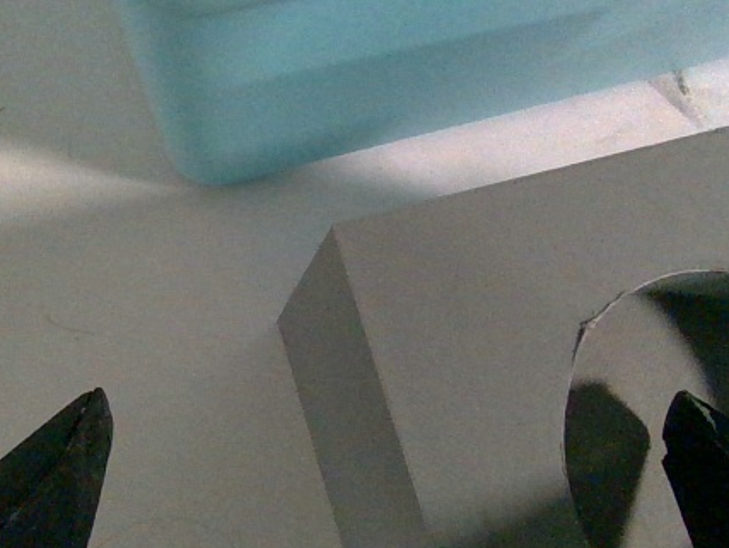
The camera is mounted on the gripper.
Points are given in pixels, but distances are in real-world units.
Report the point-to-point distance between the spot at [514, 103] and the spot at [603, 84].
About 30 millimetres
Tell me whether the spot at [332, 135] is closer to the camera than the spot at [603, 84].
Yes
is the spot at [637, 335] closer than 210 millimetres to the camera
Yes
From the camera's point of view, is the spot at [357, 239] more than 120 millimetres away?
No
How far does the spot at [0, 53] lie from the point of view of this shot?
About 165 millimetres
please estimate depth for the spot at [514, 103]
About 181 millimetres
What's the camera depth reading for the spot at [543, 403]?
About 91 millimetres
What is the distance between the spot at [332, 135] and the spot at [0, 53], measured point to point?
About 89 millimetres
